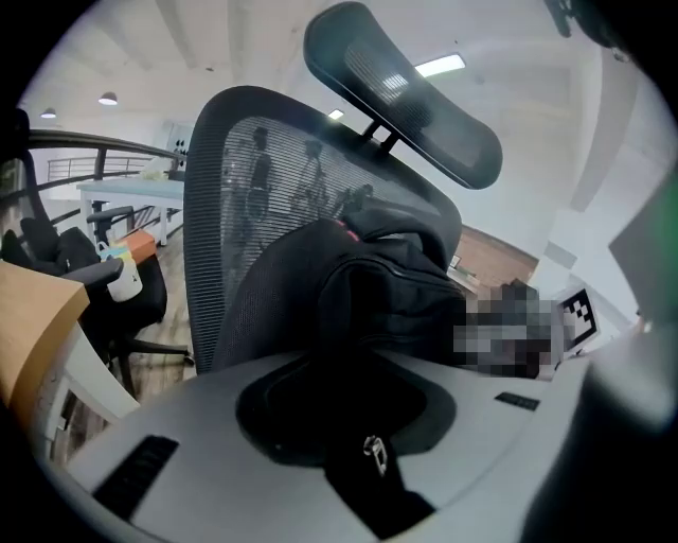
What's the range from the camera to point (466, 261), in feet? No need to be exact. Return JSON.
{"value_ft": 7}
How much greater is the camera distance to point (416, 160) than to point (463, 272), in feet? No need to be exact. Return JSON.
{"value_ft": 2}
Using depth, how far is point (466, 261) from point (460, 150), in feet? No need to be exact. Return JSON.
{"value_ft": 8}
From the camera, how far is point (464, 234), in feet? No need to be exact. Return JSON.
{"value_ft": 7}
